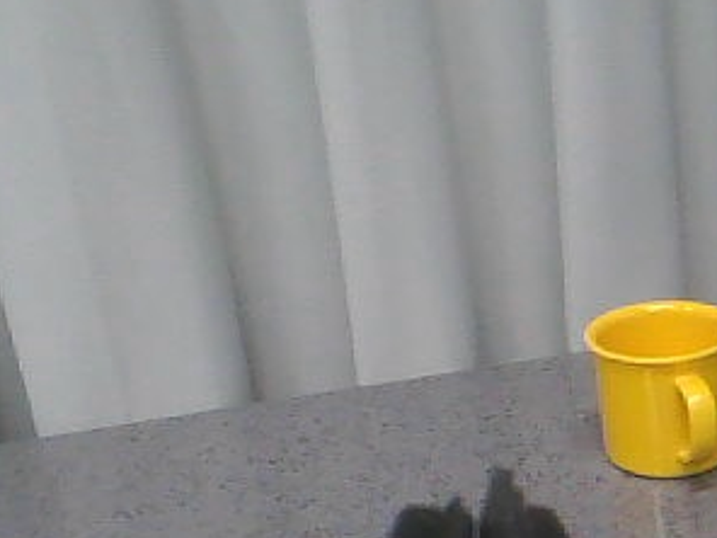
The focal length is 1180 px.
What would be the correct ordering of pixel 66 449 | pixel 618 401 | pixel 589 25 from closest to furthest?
1. pixel 618 401
2. pixel 589 25
3. pixel 66 449

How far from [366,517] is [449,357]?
17.6 centimetres

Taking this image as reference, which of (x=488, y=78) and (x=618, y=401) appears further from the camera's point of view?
(x=488, y=78)

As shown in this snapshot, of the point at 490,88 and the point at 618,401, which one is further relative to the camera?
the point at 490,88

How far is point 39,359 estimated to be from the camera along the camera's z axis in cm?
72.0

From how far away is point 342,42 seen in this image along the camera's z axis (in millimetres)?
672

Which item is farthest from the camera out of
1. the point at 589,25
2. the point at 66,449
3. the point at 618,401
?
the point at 66,449

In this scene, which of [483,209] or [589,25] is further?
[483,209]

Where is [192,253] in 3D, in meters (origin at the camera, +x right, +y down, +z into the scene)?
(-0.096, -0.009, 0.708)

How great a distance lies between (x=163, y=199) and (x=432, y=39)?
179 mm

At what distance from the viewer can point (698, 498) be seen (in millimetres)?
545

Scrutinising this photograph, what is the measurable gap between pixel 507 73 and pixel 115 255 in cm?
25.0

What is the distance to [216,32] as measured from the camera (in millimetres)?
690

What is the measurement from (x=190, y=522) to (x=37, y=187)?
21.2 cm

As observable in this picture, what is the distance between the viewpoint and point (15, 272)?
2.306 ft

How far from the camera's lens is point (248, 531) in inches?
23.15

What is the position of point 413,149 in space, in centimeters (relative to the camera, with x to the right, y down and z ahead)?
(3.2, -7.0, 69.5)

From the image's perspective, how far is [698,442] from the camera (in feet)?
1.77

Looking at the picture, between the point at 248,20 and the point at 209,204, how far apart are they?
10.8 cm

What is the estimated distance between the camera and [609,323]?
1.963 ft

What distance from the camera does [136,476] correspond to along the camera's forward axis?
667 millimetres

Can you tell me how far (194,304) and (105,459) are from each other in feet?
0.34

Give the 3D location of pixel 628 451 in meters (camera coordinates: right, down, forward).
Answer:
(0.133, 0.090, 0.574)
